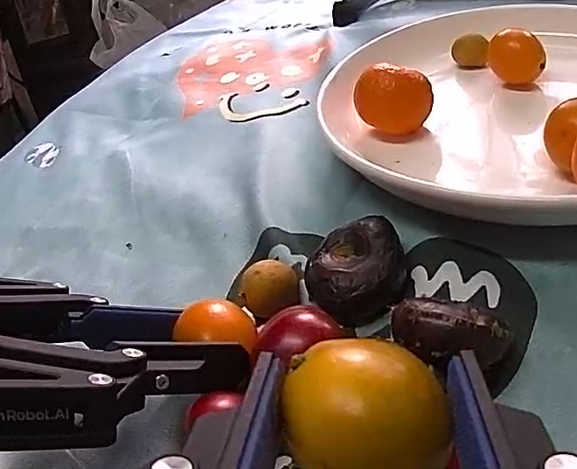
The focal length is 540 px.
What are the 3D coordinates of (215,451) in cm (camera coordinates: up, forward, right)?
(-3.7, 8.7, -1.3)

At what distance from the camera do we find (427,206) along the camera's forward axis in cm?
23.8

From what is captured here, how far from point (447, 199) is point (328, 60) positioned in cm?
26.1

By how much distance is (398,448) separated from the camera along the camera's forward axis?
0.101 metres

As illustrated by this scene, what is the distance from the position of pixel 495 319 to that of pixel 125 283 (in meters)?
0.204

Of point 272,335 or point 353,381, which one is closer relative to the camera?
point 353,381

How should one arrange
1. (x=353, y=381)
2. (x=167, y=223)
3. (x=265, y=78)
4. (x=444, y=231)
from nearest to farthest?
(x=353, y=381) → (x=444, y=231) → (x=167, y=223) → (x=265, y=78)

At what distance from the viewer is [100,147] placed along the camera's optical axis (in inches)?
17.38

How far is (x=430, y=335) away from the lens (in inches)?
6.60

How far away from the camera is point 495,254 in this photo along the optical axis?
0.739ft

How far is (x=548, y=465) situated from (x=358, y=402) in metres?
0.042

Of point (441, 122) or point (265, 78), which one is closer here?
point (441, 122)

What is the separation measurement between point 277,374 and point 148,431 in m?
0.123

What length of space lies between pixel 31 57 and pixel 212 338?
1939mm

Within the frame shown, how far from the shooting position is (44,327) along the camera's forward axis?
20.4 centimetres

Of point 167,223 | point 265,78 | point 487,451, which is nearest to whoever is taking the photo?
point 487,451

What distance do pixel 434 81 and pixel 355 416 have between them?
306 millimetres

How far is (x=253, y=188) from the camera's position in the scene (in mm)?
319

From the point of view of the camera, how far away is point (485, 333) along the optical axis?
0.540 feet

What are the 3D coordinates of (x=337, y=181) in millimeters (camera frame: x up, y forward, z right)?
(29, 296, 27)

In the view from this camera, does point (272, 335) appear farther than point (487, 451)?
Yes

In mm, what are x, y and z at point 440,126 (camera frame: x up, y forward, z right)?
(65, 309, 90)

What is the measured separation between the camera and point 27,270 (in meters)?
0.337
